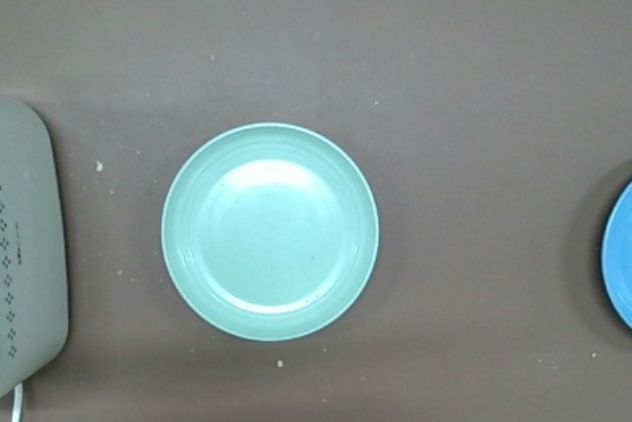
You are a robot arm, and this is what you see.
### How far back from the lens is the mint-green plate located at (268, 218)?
~22.8 in

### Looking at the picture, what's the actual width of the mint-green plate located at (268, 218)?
~7.8 in

